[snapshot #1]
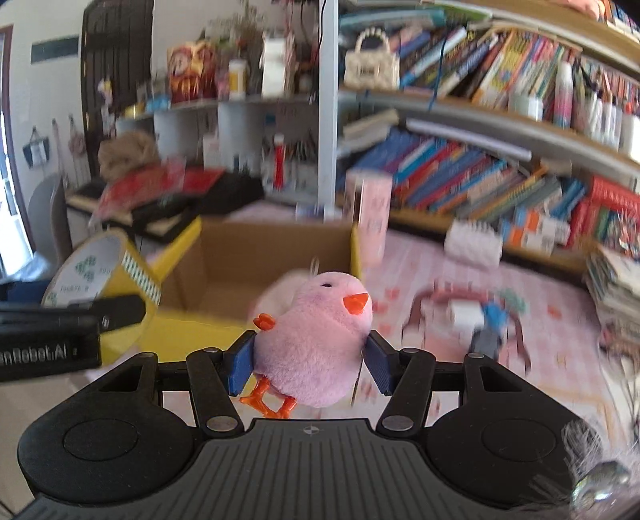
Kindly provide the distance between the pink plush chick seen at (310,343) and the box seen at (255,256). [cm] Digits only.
34.5
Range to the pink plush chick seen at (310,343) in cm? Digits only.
11.7
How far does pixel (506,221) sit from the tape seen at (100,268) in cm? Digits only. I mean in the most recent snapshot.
72.8
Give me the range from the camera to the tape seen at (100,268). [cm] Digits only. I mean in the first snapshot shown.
18.5
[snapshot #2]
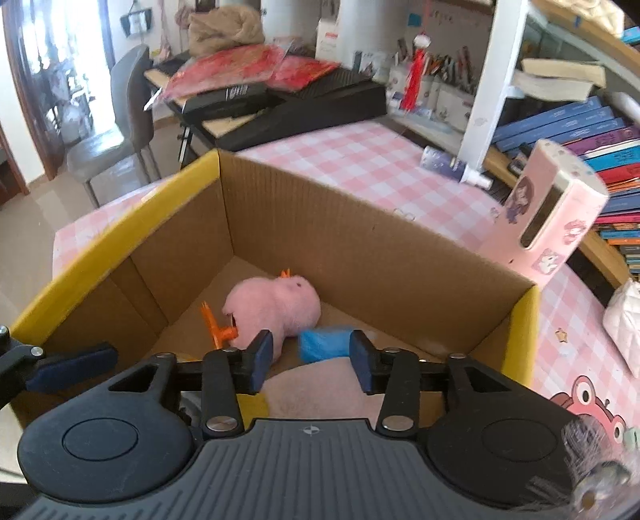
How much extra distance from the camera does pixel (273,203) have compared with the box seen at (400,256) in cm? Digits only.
3.2
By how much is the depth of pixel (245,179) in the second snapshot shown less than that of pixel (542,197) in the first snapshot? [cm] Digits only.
32.1
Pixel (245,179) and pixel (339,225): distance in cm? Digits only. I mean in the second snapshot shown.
7.7
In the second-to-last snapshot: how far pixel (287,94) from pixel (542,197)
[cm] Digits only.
66.2
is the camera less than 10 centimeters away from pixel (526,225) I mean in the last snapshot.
no
